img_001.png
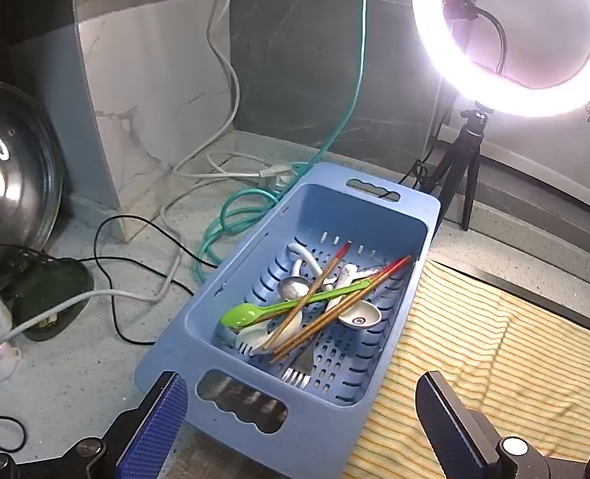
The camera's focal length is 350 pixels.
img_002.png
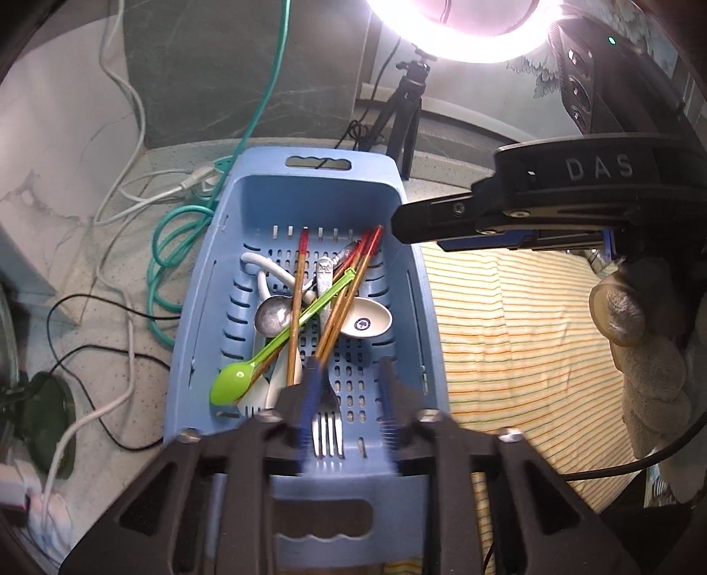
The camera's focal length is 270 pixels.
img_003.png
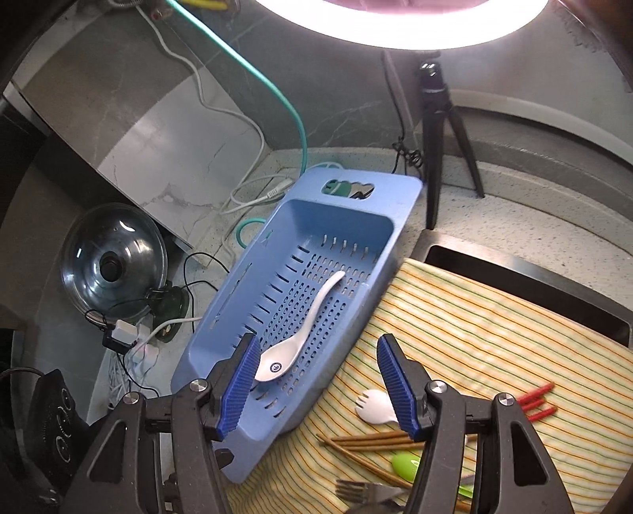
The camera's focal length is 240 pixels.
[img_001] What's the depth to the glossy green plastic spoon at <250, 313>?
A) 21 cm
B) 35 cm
B
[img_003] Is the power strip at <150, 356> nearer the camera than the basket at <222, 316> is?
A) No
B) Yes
A
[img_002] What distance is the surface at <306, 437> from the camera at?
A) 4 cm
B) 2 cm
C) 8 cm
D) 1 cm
C
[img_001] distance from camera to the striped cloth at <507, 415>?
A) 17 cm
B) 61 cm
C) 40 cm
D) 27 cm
D
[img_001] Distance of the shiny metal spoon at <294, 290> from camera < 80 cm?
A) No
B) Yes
B
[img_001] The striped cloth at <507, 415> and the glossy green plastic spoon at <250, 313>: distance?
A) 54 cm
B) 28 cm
B
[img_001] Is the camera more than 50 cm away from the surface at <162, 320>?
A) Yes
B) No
B
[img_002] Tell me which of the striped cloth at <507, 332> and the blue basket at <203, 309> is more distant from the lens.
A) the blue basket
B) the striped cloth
B
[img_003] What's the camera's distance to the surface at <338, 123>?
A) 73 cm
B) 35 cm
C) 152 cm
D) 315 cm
B
